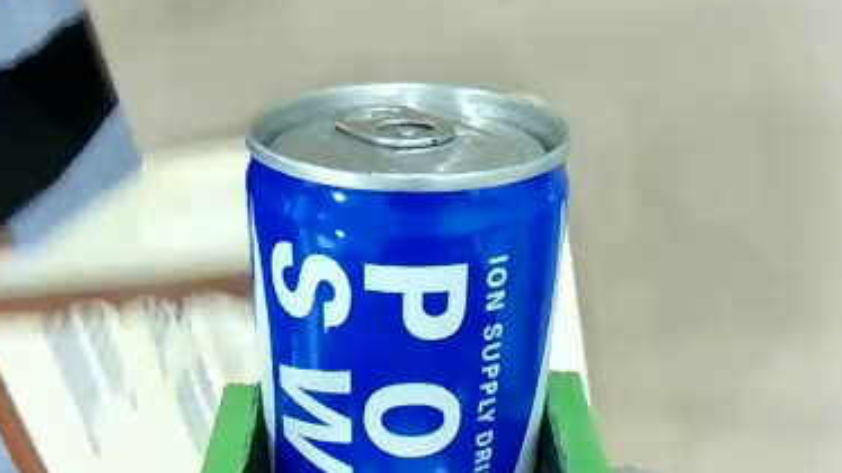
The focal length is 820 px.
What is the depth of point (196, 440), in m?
0.494
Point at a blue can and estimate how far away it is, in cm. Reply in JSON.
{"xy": [404, 201], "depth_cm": 10.5}
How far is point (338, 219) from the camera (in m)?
0.108
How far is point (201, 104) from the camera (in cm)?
48.0
